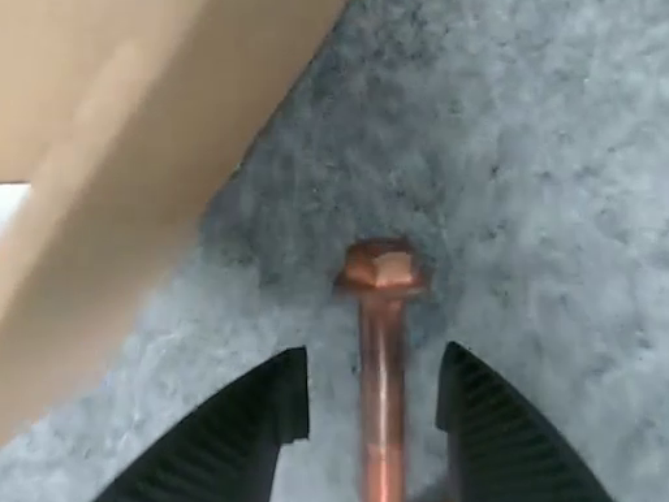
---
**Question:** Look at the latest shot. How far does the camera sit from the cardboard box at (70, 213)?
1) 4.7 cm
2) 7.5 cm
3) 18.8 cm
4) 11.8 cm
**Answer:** 2)

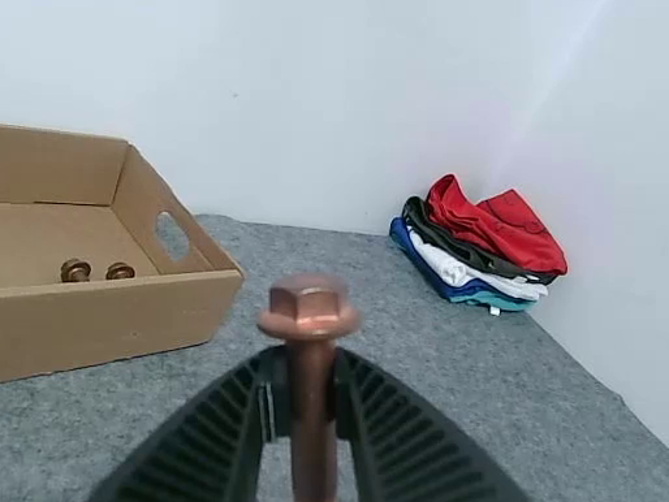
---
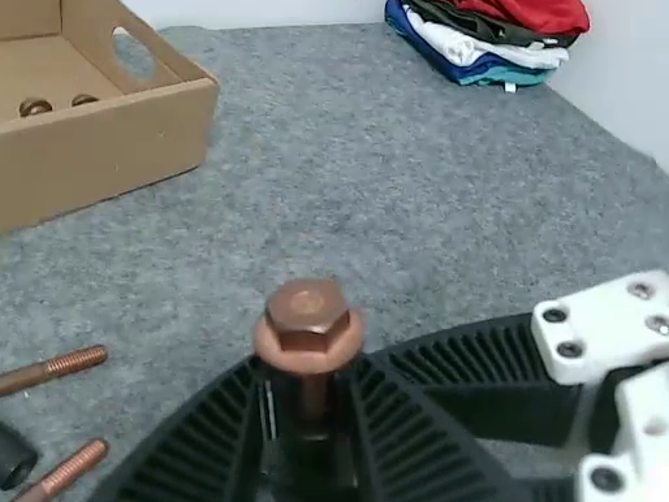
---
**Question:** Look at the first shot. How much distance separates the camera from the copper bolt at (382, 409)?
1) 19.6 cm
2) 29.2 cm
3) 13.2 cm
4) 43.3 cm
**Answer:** 3)

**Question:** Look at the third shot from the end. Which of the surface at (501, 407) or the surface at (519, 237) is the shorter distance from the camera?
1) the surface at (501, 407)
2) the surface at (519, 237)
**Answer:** 1)

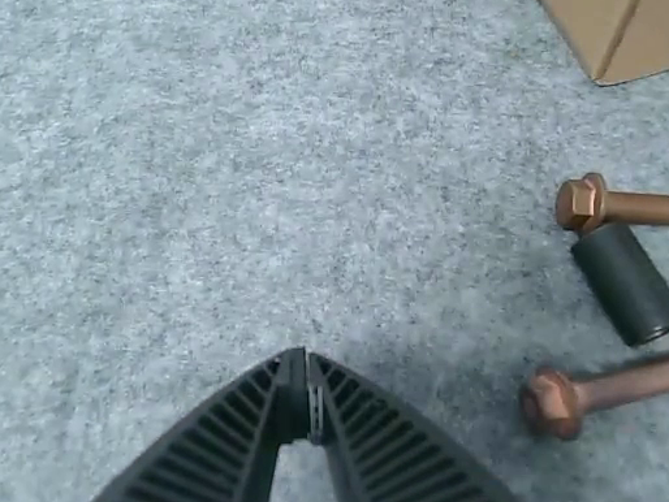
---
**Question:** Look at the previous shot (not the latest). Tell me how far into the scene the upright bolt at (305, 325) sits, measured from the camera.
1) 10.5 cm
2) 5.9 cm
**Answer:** 1)

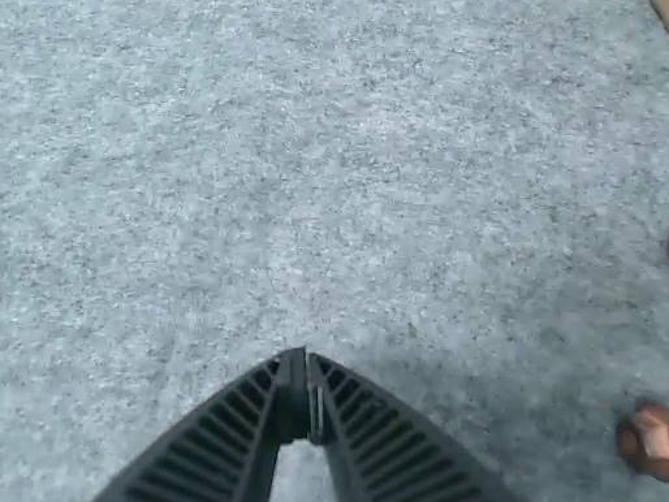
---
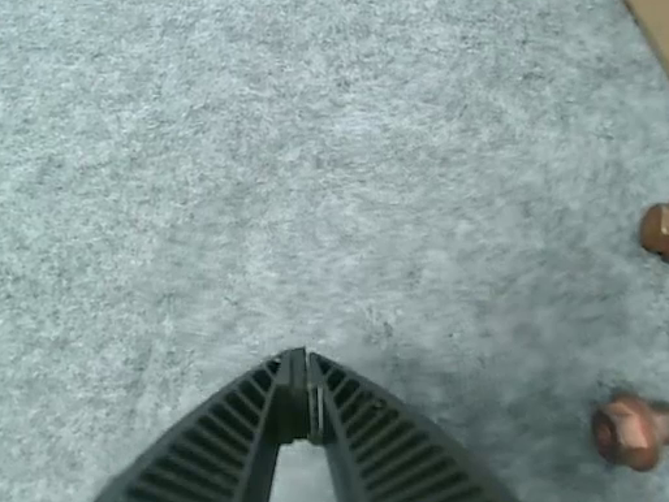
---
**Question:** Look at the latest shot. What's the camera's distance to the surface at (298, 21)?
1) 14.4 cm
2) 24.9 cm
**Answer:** 2)

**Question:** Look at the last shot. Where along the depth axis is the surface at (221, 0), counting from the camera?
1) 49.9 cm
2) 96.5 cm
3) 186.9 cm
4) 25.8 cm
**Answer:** 4)

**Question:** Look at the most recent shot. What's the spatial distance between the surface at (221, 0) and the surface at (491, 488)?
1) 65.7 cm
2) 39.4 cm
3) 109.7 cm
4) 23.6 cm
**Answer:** 4)

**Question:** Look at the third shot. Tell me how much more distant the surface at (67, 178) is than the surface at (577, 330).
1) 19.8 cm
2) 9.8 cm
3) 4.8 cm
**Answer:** 1)

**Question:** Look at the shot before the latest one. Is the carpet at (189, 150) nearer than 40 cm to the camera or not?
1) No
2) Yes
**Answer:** 2)

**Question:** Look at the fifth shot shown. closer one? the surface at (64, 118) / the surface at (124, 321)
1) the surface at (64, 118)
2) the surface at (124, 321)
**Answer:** 2)

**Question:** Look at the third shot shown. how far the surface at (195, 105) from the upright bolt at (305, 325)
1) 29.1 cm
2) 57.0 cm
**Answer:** 1)

